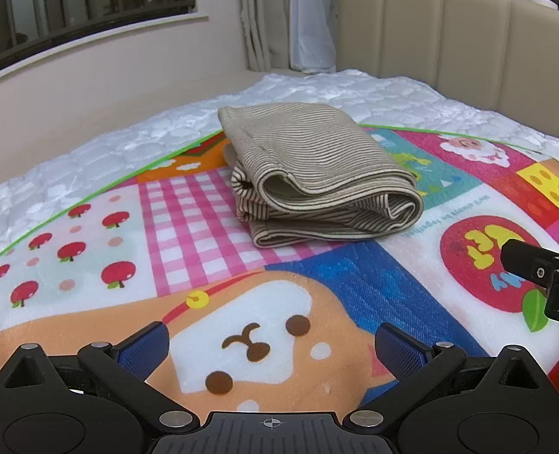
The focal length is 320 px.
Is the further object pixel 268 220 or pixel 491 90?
pixel 491 90

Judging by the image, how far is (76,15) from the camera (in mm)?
1024

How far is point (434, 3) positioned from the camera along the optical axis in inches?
24.93

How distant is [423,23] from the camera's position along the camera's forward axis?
0.687m

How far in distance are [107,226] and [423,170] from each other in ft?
1.207

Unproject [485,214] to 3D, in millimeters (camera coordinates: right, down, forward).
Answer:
(220, -17, 296)

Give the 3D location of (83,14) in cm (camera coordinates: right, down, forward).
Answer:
(-89.3, -101.3, 105.3)

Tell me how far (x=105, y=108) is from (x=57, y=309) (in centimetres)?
138.9

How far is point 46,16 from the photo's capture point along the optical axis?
3.004 ft

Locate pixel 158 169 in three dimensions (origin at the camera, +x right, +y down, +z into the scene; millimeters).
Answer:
(-156, -76, 394)

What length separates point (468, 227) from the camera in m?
0.282

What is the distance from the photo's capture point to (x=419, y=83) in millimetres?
758

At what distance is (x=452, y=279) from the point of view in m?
0.235

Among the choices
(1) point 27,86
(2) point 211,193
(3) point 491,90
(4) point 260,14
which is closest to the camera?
(2) point 211,193

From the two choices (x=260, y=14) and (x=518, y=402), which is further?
(x=260, y=14)

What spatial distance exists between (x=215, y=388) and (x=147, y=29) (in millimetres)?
1580

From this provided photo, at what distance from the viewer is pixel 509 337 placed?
184 mm

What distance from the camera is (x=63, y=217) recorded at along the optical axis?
30.8cm

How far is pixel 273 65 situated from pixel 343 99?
1.191 metres

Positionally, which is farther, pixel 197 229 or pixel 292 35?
pixel 292 35

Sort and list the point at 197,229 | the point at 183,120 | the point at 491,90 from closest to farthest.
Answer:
the point at 197,229, the point at 183,120, the point at 491,90

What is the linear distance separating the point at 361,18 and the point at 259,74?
797mm

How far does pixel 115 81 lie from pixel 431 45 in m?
1.286
